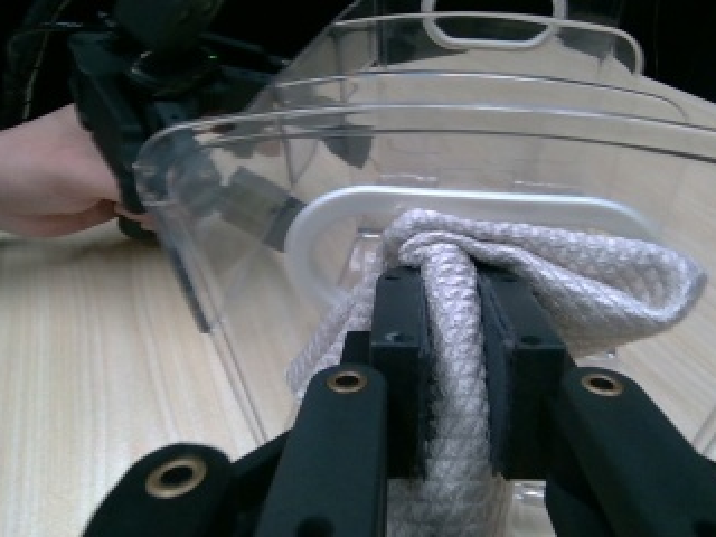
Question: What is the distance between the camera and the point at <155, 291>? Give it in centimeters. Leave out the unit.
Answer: 28.0

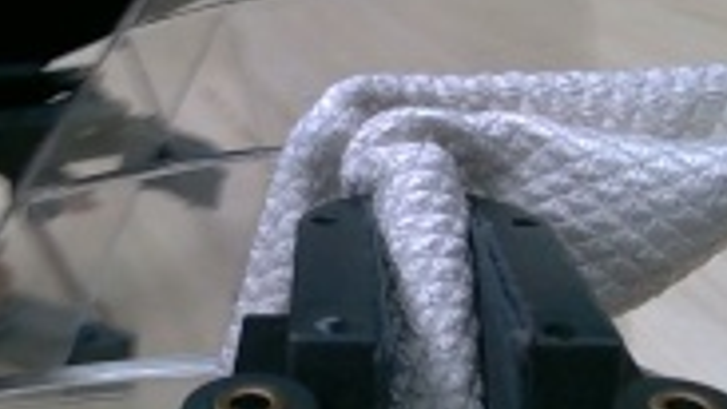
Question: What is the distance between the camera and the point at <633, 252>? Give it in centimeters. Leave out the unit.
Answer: 11.3

